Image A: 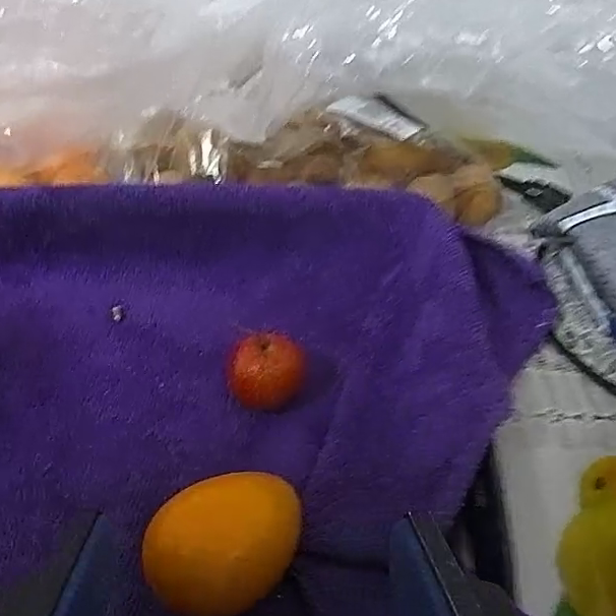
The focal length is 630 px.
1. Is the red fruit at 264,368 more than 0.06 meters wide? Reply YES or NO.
NO
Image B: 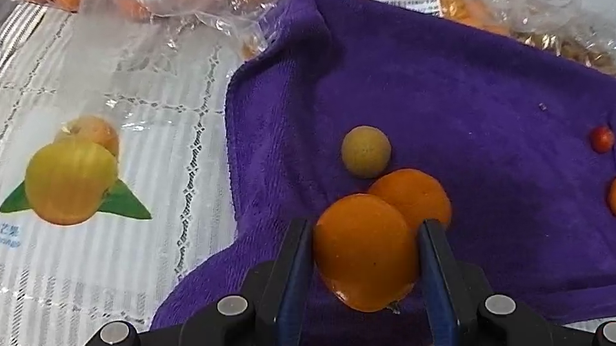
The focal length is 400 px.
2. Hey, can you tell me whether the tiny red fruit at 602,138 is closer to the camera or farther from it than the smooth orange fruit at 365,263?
Farther
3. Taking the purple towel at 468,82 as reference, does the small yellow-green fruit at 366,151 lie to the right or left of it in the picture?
Left
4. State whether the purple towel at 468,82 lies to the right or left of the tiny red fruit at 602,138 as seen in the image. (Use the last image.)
Left
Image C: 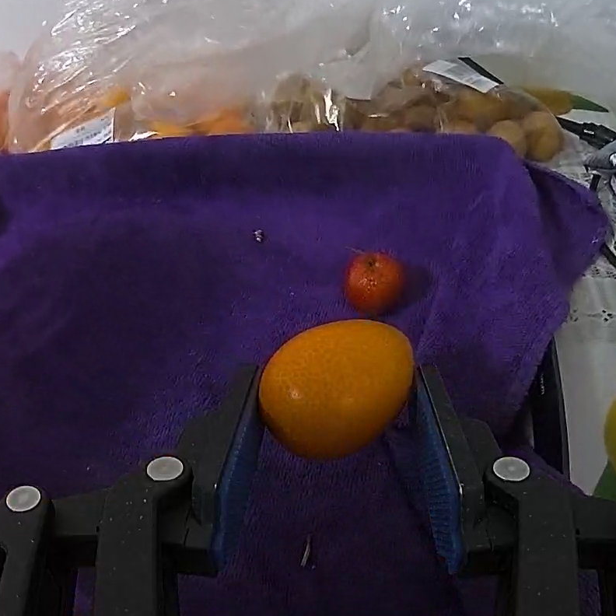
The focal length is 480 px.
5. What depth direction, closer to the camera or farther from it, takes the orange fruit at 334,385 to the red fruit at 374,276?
Farther
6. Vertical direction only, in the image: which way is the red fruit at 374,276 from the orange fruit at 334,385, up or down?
Up
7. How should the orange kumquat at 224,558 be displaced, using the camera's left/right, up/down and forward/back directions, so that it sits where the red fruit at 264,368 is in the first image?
Right: 0.010 meters; up: 0.041 meters; forward: 0.047 meters
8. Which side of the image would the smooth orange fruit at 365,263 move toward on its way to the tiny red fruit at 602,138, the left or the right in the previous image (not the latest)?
Right
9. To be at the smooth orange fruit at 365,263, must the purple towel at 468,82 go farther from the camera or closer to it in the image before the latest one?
Closer
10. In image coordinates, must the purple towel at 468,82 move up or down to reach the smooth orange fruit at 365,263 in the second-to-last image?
Down
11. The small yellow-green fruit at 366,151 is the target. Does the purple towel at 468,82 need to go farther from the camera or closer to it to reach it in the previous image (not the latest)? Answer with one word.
Closer
